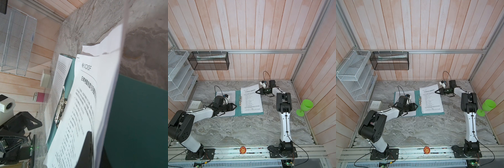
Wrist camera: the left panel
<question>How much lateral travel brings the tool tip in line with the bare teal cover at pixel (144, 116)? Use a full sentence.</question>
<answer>Taken left-right from the claw, the bare teal cover at pixel (144, 116) is located 2.0 in right.</answer>
